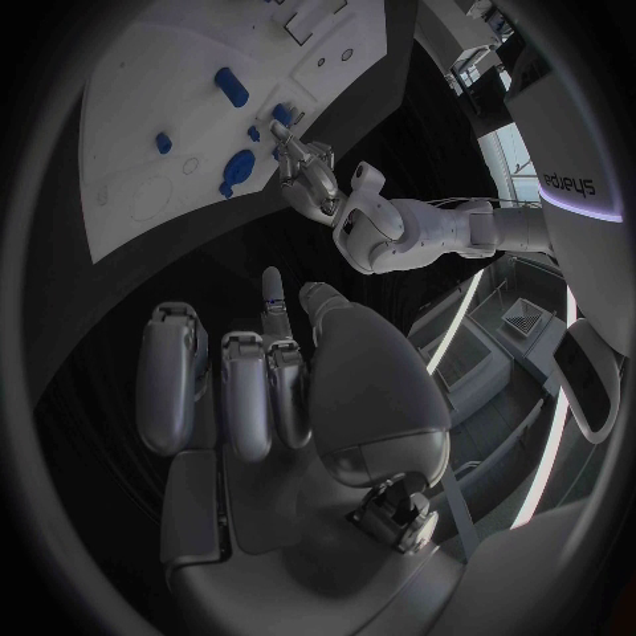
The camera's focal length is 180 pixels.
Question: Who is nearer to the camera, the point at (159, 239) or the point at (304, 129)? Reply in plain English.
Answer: Pretty sure it's the point at (159, 239).

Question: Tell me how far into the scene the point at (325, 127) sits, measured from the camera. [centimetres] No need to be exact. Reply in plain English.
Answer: I'd estimate 34 cm.

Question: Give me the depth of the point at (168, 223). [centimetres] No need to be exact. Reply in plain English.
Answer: 22 cm from the camera.

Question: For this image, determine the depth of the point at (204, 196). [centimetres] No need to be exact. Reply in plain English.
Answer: The depth is 25 cm.

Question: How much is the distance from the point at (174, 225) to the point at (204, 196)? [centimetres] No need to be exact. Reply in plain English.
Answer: I get 7 cm.

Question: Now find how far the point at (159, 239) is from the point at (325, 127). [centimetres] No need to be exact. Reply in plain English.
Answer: They're about 41 cm apart.

